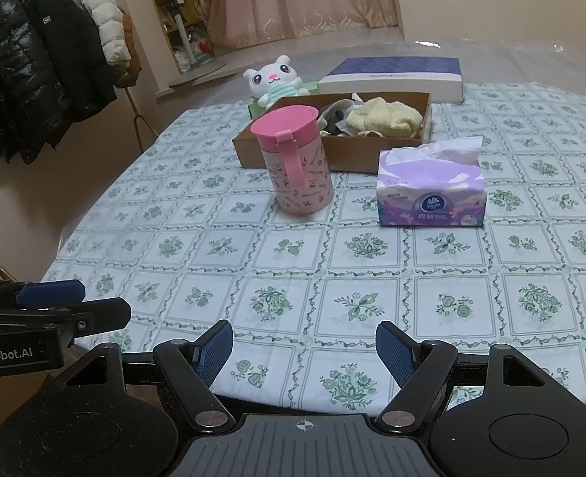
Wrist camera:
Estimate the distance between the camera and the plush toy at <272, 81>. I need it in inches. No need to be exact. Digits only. 28
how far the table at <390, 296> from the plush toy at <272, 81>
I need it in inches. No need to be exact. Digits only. 24
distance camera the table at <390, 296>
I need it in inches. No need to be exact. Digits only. 13
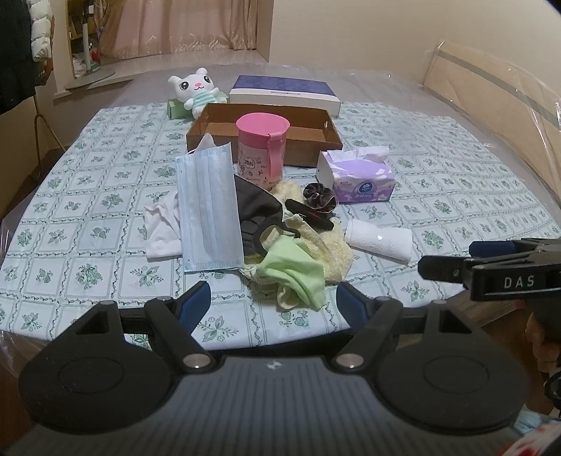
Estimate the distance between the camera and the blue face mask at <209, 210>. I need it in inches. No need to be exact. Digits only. 14
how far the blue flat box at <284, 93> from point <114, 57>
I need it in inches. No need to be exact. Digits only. 77
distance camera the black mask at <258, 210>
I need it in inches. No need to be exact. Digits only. 14
